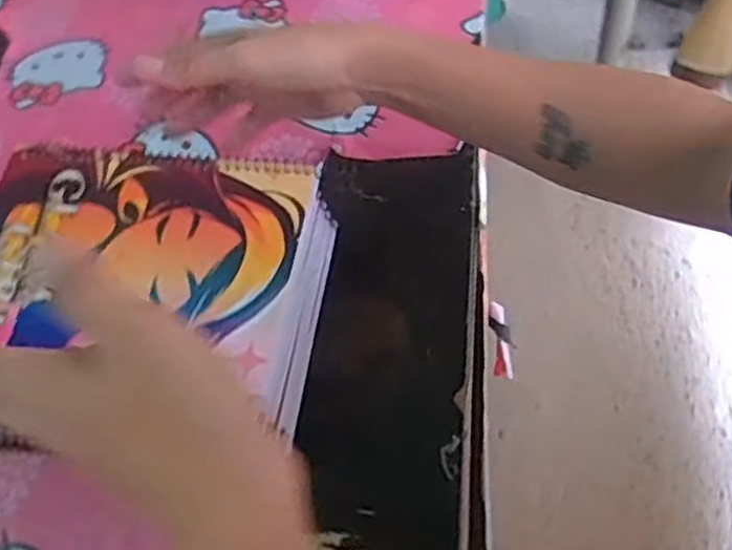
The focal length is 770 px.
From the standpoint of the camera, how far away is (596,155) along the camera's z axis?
43.0 centimetres

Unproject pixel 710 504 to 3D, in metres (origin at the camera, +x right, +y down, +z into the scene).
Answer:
(0.578, 0.372, 1.303)

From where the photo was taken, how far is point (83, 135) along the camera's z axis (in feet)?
2.11

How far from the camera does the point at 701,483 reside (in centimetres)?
132.6

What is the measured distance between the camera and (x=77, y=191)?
49.4 cm

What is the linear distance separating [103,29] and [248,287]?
39.3 centimetres

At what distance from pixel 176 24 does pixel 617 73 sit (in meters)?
0.43

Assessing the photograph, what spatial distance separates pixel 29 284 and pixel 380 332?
21.0cm

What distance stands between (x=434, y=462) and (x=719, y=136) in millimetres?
249

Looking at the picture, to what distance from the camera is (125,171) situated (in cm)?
49.2

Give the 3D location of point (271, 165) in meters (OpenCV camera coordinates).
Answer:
(-0.057, -0.071, 0.483)

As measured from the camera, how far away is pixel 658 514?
4.283 ft

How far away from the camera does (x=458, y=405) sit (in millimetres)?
490

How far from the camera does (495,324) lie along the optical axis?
613 mm

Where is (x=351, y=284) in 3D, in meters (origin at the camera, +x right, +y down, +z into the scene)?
(-0.007, 0.003, 0.537)

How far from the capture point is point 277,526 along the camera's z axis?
0.27m
